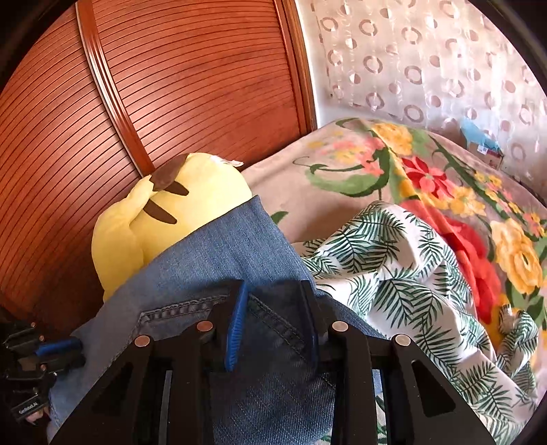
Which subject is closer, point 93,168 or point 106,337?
point 106,337

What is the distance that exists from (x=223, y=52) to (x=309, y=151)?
0.439 m

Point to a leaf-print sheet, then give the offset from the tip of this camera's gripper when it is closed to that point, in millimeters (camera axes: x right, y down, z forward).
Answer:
(410, 267), offset (230, 17, 168)

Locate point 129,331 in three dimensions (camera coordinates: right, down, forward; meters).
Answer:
(-0.092, 0.063, 0.107)

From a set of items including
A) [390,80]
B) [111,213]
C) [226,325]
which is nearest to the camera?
[226,325]

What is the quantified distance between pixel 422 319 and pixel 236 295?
0.310m

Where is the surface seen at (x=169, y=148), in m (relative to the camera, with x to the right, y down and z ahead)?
(-0.271, -0.230, 0.496)

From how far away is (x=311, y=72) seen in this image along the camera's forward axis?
143.6 centimetres

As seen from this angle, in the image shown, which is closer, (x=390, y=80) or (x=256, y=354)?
(x=256, y=354)

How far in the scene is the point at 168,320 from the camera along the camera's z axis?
0.110 m

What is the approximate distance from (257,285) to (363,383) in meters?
0.082

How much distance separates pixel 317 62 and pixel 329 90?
10.87 inches

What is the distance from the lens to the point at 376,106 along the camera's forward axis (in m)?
1.294

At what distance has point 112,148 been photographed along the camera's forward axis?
398 mm

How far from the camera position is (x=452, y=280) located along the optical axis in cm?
29.7

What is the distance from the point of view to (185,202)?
346 mm

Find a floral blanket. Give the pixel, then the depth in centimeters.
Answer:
[444,178], 56.0 centimeters

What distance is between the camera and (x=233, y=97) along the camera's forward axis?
567mm

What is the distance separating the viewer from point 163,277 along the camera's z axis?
0.123m
